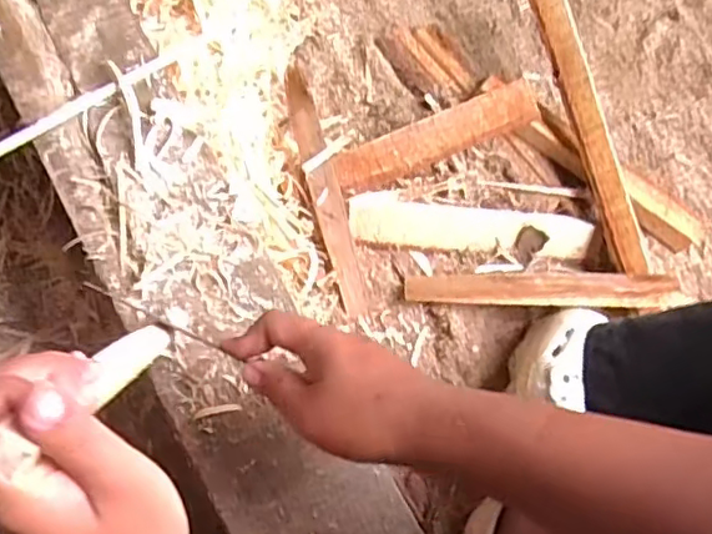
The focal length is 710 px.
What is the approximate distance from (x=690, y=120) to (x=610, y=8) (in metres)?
0.143

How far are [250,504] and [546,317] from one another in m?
0.320

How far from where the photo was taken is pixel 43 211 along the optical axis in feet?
2.096

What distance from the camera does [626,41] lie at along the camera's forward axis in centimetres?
74.4

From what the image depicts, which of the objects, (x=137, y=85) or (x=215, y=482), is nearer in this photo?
(x=215, y=482)

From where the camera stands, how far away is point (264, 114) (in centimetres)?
66.8

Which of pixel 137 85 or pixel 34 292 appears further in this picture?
pixel 34 292

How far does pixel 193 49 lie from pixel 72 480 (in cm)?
46.3

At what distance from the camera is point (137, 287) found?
50.7 centimetres

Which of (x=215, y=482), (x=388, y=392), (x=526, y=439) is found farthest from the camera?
(x=215, y=482)

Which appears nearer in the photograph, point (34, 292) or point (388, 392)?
point (388, 392)

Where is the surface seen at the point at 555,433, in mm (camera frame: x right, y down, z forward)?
(88, 74, 320)

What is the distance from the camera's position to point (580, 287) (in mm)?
635

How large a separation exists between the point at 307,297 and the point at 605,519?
36.9 centimetres

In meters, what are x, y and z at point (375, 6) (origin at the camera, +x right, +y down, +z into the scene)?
(0.020, -0.269, 0.738)

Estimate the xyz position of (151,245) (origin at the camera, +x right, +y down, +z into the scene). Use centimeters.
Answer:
(-15.2, -1.6, 51.8)

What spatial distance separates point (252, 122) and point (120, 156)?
0.157 metres

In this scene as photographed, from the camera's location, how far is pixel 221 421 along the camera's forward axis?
0.491 m

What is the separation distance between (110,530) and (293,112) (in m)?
0.444

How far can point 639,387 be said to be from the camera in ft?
1.535

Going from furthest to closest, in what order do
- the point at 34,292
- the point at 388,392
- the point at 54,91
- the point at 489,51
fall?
1. the point at 489,51
2. the point at 34,292
3. the point at 54,91
4. the point at 388,392

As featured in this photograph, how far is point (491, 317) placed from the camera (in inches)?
25.78

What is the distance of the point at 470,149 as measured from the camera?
2.257 ft
